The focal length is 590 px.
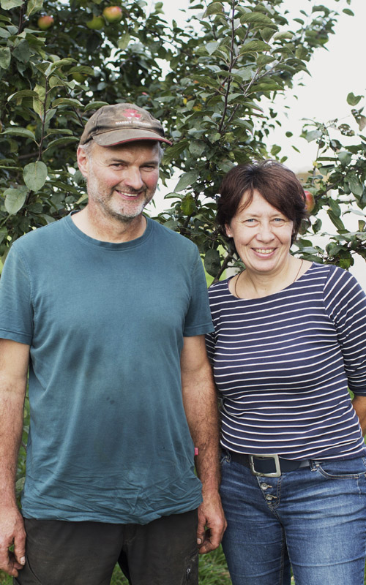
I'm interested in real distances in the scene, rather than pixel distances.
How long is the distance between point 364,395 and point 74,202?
127 cm

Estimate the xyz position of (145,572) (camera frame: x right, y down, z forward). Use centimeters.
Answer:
(-11, 83, 175)

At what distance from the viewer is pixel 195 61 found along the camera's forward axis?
2.58 metres

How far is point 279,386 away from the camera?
1.76m

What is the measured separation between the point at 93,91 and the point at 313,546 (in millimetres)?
2223

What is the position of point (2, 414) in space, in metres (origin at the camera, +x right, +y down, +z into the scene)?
(-0.51, 0.35, 1.67)

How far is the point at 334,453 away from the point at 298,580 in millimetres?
388

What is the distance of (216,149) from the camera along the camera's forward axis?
2057mm

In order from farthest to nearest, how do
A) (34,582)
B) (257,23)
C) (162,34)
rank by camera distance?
(162,34) → (257,23) → (34,582)

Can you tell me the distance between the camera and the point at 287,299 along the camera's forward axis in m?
1.83

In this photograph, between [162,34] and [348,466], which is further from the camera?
[162,34]

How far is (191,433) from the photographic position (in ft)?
6.36

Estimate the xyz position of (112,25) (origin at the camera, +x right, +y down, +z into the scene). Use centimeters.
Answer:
(-32, -122, 270)

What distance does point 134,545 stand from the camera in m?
1.71

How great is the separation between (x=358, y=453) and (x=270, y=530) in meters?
0.36

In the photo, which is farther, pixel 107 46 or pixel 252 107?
pixel 107 46

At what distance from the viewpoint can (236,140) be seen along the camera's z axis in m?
2.21

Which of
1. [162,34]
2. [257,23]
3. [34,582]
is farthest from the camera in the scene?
[162,34]

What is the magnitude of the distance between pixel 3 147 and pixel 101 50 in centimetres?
81

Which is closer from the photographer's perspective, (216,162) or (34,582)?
(34,582)

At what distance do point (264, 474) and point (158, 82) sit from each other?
2033mm

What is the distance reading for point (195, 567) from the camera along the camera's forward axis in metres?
1.83

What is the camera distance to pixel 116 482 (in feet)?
5.41
